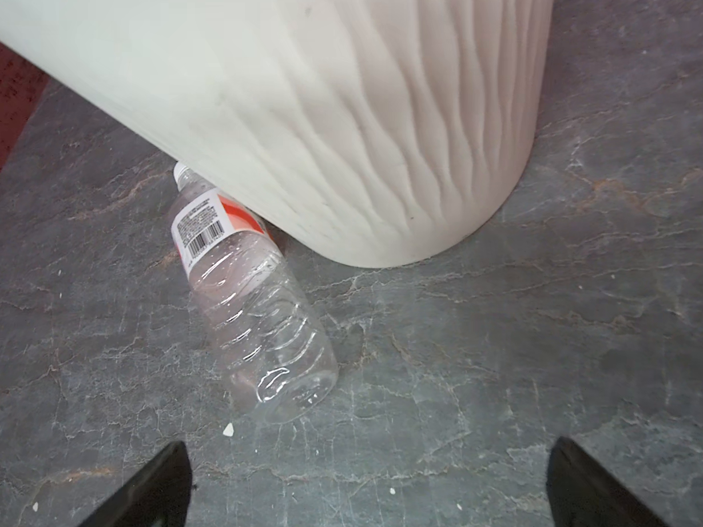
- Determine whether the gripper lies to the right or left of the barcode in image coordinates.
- Right.
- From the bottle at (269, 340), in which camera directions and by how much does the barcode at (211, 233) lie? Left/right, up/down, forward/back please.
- Left 5.1 centimeters; up 5.9 centimeters; forward 4.7 centimeters.
